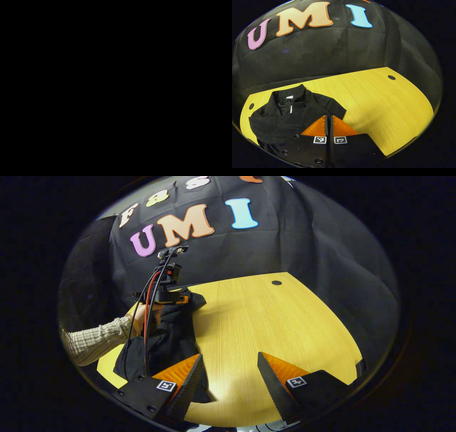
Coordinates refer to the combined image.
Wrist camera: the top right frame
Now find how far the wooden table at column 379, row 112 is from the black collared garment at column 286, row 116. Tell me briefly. Close to 29.4cm.
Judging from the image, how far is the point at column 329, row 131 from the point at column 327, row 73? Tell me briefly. Approximately 41.8cm.
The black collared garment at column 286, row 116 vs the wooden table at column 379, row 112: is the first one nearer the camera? Yes
